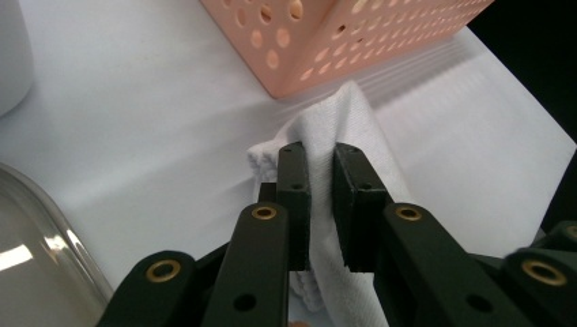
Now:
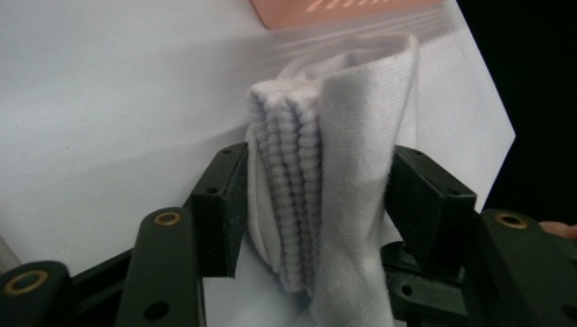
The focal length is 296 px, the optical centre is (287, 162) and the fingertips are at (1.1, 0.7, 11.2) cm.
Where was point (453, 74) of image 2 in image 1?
[477, 97]
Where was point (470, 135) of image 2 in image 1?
[508, 153]
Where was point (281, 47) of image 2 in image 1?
[287, 110]
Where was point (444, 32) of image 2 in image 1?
[459, 61]
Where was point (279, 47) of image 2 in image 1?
[286, 110]
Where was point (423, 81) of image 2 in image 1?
[440, 111]
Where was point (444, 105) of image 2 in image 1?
[468, 129]
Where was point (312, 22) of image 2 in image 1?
[312, 85]
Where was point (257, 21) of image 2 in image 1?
[266, 94]
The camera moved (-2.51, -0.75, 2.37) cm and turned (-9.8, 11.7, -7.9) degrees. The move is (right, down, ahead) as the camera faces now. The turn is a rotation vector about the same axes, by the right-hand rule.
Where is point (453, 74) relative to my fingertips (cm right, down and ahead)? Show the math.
Match in image 1: (477, 97)
Lens distortion: small
With the camera's turn undone = (477, 97) rotated by (9.8, -11.7, 7.9) degrees = (416, 73)
Shift in x = 416 − 453 = -37 px
Pixels from centre = 416 − 287 = 129 px
Depth = (focal length × move right − pixels from centre × move ahead) ÷ shift = (296 × (-2.51) − 129 × 2.37) ÷ (-37) = (-742.96 − 305.73) ÷ (-37) = -1048.69 ÷ (-37) = 28.3 cm
Right of the camera ≈ 16.1 cm
Down from the camera ≈ -8.6 cm
From the fingertips = (right, down, depth) − fingertips = (16.1, -8.6, 28.3) − (1.1, 0.7, 11.2) = (15.0, -9.3, 17.1) cm
Is that point where the fingertips would close? no
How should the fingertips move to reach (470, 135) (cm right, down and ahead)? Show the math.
Match in image 1: (508, 153)
Lens distortion: small
With the camera's turn undone = (508, 153) rotated by (9.8, -11.7, 7.9) degrees = (430, 129)
Shift in x = 430 − 470 = -40 px
Pixels from centre = 430 − 287 = 143 px
Depth = (focal length × move right − pixels from centre × move ahead) ÷ shift = (296 × (-2.51) − 143 × 2.37) ÷ (-40) = (-742.96 − 338.91) ÷ (-40) = -1081.87 ÷ (-40) = 27.0 cm
Right of the camera ≈ 16.9 cm
Down from the camera ≈ -2.5 cm
From the fingertips = (right, down, depth) − fingertips = (16.9, -2.5, 27.0) − (1.1, 0.7, 11.2) = (15.8, -3.2, 15.8) cm
Is that point where the fingertips would close? no
